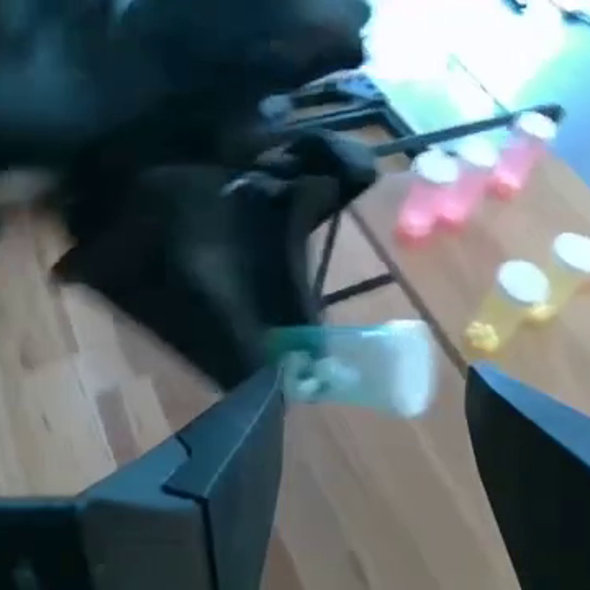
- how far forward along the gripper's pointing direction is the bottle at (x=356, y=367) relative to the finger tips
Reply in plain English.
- Something like 0.025m.
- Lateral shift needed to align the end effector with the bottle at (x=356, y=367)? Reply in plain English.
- 0.005m left to line up with the bottle at (x=356, y=367).
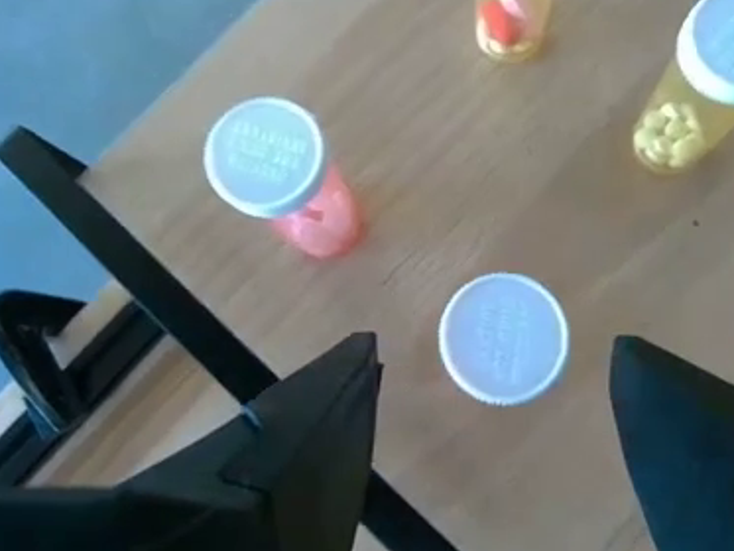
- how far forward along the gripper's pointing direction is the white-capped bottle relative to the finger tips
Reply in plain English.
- Something like 0.018m.
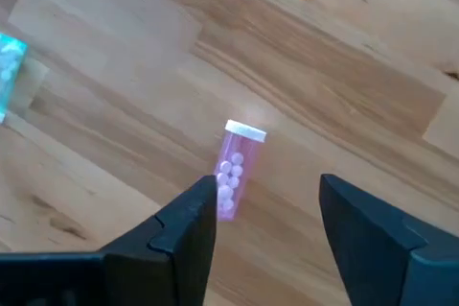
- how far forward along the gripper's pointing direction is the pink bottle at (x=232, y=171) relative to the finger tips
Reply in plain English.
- Something like 0.098m.
